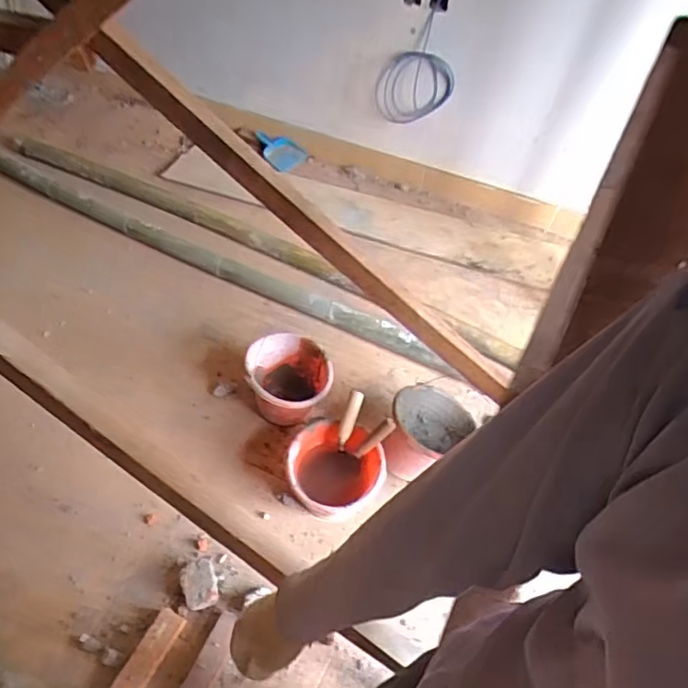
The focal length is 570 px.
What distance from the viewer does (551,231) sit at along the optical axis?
2.25 metres

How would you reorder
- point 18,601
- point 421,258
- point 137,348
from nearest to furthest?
1. point 18,601
2. point 137,348
3. point 421,258

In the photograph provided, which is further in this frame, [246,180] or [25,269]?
[25,269]

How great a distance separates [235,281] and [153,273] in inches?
10.96

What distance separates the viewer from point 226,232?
2016mm

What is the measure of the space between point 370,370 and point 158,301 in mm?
716

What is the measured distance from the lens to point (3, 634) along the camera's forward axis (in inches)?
43.25

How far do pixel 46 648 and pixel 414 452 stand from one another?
930 mm

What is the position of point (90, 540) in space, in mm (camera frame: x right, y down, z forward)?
(-629, 484, 1300)

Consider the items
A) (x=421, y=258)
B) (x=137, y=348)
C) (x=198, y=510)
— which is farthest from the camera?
(x=421, y=258)

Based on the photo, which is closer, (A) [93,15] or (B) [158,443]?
(A) [93,15]

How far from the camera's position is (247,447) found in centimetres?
151.1

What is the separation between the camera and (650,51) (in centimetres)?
192.9

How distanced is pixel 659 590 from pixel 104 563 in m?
1.35

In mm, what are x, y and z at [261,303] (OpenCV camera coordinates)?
(-271, -120, 1841)

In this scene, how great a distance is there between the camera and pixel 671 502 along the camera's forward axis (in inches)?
7.71

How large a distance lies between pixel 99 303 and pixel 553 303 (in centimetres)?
158.5

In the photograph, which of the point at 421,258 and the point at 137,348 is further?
the point at 421,258

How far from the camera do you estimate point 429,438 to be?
1541 mm

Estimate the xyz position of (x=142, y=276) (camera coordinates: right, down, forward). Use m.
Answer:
(-0.671, -0.214, 1.878)

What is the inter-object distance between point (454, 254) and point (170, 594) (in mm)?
1458

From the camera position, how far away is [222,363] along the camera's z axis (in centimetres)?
167.4

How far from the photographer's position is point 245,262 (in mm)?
1942
